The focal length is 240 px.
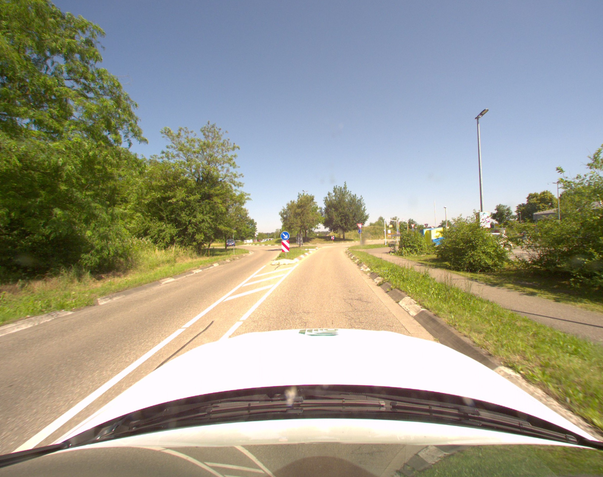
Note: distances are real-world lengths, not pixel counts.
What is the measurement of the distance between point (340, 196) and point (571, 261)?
42.1m

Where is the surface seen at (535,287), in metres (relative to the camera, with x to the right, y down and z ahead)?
(7.38, 1.53, 7.23)

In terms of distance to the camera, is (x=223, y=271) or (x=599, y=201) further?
(x=223, y=271)

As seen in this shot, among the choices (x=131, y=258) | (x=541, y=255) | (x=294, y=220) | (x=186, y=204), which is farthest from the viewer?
(x=294, y=220)

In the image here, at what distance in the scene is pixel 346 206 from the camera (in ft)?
154

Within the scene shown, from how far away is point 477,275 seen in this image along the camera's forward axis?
950 cm

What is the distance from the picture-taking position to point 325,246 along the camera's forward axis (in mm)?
36757

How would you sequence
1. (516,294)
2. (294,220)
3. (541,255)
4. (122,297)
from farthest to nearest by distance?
(294,220) → (541,255) → (122,297) → (516,294)

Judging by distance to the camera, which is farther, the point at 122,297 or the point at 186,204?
the point at 186,204

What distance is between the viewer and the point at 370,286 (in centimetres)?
726

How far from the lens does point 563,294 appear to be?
250 inches

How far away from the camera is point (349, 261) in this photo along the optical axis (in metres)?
14.7

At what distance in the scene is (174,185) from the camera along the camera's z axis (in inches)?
834

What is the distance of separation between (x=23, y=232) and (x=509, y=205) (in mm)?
89438

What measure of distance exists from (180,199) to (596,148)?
74.6 feet

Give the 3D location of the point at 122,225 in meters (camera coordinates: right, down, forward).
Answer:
(-7.39, -0.54, 10.57)

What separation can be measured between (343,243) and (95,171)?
124ft

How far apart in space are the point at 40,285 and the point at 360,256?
14.5 meters

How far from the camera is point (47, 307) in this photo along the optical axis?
6.25 m

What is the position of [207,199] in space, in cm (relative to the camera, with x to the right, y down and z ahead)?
(-922, -377, 2461)

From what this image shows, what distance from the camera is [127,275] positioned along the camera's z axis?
11435 mm

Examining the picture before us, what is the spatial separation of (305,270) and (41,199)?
32.3 ft

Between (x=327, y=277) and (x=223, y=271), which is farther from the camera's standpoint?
(x=223, y=271)
